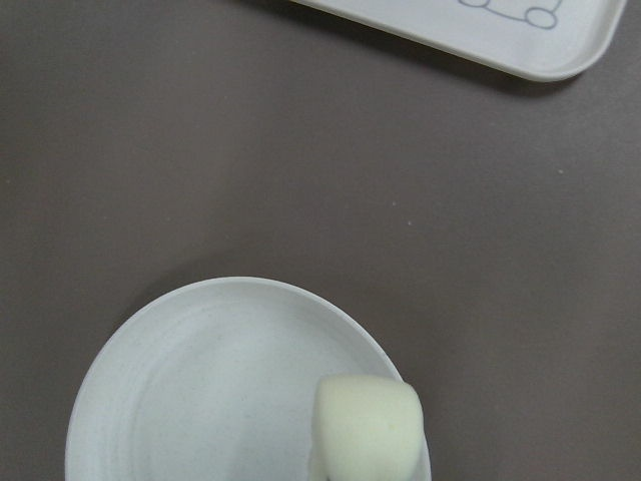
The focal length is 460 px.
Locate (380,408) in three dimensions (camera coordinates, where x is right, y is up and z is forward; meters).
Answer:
(0.017, -0.048, 0.132)

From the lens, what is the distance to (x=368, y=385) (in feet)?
0.459

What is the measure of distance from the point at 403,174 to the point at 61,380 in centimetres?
25.1

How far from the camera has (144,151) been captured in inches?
12.02

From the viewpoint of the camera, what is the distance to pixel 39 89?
12.74 inches

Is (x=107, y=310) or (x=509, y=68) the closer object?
(x=509, y=68)

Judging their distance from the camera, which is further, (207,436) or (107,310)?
(107,310)

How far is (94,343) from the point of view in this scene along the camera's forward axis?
0.295m

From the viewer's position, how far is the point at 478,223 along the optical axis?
0.878 ft

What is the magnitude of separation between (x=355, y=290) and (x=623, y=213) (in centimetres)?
15.5

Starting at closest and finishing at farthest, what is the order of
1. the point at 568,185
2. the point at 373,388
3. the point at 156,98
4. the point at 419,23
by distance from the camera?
1. the point at 373,388
2. the point at 568,185
3. the point at 419,23
4. the point at 156,98

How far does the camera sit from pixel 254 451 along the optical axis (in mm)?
269

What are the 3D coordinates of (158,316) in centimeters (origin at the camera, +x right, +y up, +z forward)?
(-9.6, -4.5, 27.2)

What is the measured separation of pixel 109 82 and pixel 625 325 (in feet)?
1.152

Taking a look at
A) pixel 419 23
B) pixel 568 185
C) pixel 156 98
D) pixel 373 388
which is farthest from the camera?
pixel 156 98

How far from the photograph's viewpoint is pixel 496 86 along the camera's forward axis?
0.904 ft

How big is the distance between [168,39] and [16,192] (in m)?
0.148

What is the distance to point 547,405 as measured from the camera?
0.251m

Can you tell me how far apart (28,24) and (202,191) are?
18.7 cm

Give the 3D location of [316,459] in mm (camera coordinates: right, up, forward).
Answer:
(-1, -61, 128)

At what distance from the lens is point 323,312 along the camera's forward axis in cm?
25.7

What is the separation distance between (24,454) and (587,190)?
378mm

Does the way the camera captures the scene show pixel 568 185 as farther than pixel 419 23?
No
